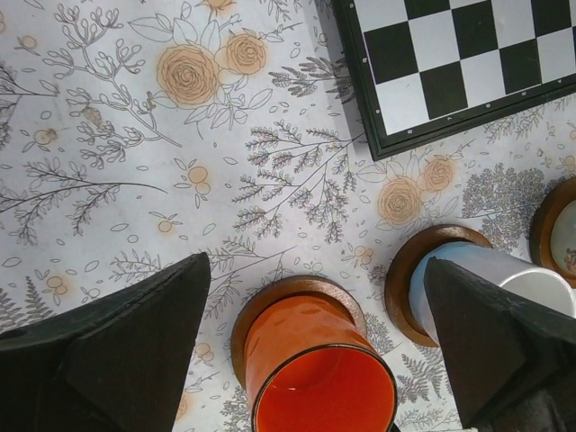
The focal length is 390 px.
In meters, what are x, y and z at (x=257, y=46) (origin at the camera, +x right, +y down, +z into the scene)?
(-0.020, -0.115, 0.267)

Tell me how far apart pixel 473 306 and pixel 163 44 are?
0.795ft

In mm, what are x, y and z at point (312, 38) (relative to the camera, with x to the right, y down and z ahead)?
(18, -125, 272)

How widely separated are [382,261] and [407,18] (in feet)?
0.600

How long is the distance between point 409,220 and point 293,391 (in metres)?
0.165

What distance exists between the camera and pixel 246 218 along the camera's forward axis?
0.938 ft

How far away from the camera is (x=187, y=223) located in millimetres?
278

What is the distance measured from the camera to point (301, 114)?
28.1 cm

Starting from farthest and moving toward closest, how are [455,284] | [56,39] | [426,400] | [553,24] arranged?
[426,400] → [553,24] → [56,39] → [455,284]

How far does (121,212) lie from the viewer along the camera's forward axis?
26.9cm

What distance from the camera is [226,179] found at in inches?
10.96

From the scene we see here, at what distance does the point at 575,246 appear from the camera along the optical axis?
0.309m

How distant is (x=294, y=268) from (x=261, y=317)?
45 millimetres

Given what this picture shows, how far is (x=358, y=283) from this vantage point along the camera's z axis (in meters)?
0.314

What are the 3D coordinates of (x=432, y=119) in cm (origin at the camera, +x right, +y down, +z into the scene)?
(10.8, -7.2, 28.0)

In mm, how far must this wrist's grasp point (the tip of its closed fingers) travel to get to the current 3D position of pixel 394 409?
136

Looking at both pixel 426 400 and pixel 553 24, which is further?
pixel 426 400

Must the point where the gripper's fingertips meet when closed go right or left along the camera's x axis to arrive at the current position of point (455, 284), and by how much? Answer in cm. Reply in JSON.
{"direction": "right", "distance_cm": 4.1}

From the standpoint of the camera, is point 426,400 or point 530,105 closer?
point 530,105

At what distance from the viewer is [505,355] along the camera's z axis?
3.30 inches

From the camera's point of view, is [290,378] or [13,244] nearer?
[13,244]

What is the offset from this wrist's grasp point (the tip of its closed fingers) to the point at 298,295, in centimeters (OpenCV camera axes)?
(-0.4, 4.0, 14.5)

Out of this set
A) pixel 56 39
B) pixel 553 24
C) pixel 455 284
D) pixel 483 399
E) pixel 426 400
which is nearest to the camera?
pixel 483 399

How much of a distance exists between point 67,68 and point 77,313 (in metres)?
0.211

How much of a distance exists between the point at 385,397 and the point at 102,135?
24.5 centimetres

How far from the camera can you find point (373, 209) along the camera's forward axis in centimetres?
30.5

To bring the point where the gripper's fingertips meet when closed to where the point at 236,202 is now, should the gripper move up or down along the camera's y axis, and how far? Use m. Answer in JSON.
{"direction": "up", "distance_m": 0.030}
